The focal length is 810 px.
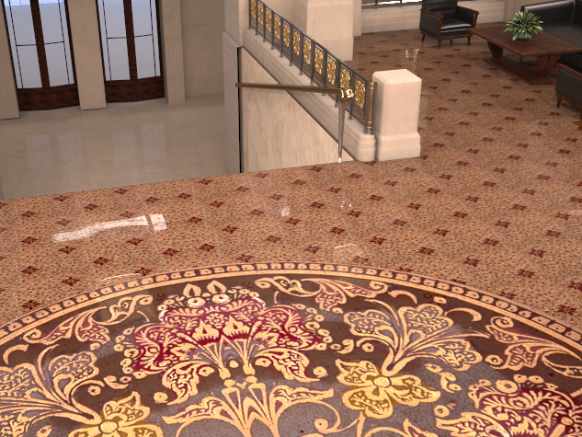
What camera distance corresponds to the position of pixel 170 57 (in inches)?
758

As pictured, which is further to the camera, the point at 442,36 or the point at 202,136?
the point at 202,136

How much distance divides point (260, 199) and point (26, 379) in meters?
3.13

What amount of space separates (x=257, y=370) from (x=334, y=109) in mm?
4512

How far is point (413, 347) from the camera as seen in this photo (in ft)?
17.8

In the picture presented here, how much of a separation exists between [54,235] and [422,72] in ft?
20.4

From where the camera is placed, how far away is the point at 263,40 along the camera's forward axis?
38.8 feet

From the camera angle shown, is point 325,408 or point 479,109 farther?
point 479,109

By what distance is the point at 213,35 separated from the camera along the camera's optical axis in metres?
19.9

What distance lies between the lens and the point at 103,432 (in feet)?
15.1

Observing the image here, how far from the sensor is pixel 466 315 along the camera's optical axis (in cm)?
581

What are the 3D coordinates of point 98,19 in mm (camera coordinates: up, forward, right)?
(4610, 18891, -4474)

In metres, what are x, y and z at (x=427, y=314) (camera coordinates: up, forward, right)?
(-0.68, 5.82, 0.96)

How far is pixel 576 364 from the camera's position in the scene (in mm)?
5296

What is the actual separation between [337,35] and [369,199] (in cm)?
474

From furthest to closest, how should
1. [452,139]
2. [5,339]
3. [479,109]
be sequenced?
[479,109] → [452,139] → [5,339]

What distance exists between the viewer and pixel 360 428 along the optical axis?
15.4 ft

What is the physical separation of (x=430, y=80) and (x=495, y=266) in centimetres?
502

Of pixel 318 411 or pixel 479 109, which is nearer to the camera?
pixel 318 411

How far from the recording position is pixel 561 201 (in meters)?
7.55

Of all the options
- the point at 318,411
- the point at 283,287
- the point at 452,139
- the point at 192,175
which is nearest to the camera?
the point at 318,411

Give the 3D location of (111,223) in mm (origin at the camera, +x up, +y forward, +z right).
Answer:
(-39, 7079, -1585)

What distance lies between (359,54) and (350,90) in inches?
173
